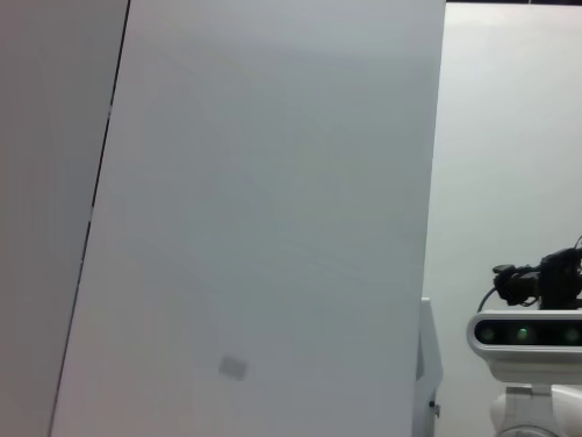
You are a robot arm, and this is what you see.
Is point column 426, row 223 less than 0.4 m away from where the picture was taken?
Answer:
no
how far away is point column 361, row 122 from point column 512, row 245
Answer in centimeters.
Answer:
It comes to 208 cm.
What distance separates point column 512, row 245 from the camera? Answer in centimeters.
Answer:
Somewhere near 275 cm.
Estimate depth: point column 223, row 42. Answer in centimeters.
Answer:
It's about 88 cm away.
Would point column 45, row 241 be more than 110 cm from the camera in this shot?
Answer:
no
